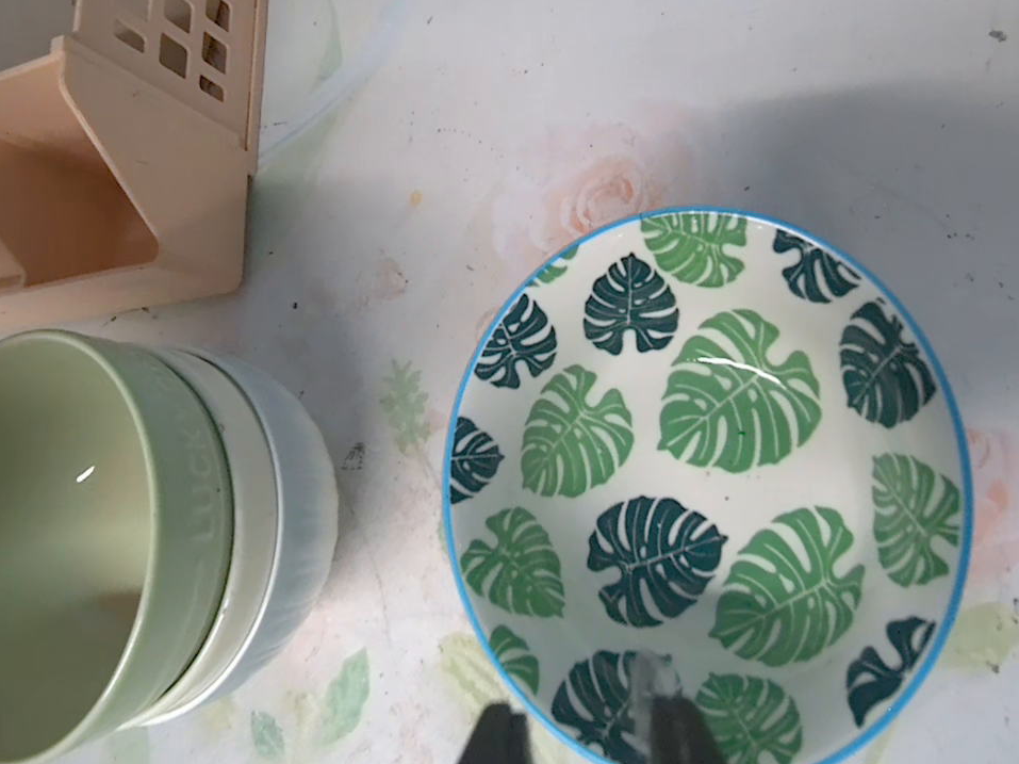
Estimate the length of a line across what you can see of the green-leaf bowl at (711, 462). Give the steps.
True size ~ 12.3 cm
Edges: (445, 470), (972, 525)
Size in pixels = sqrt((972 - 445)**2 + (525 - 470)**2) = 530 px
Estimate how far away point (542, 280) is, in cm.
19.3
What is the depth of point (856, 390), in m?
0.186
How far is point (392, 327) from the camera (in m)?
0.307
